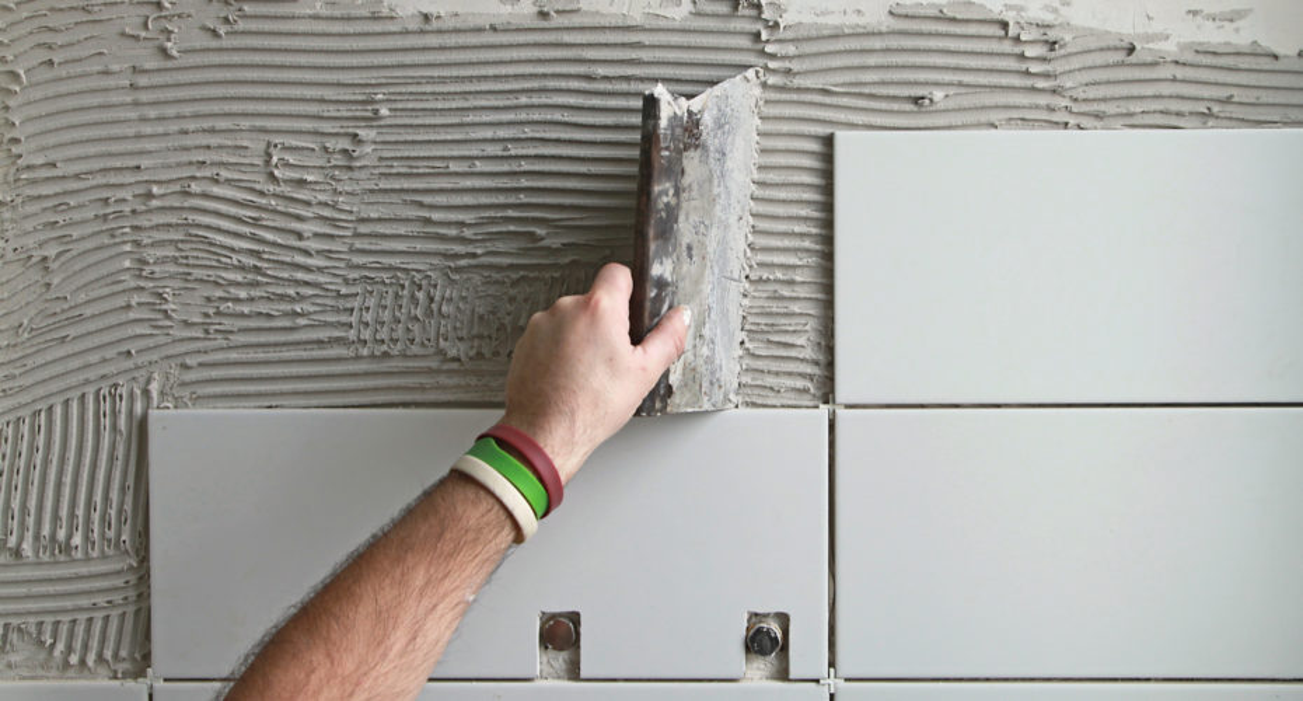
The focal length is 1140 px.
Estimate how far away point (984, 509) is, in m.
0.910
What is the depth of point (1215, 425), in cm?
90.6
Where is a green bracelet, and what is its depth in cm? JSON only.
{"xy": [512, 473], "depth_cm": 72.1}
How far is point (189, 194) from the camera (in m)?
0.925
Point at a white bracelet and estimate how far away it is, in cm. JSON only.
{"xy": [500, 492], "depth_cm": 71.2}
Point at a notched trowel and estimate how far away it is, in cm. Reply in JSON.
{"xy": [697, 234], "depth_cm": 84.8}
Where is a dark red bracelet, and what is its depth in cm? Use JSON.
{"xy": [531, 460], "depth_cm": 72.7}
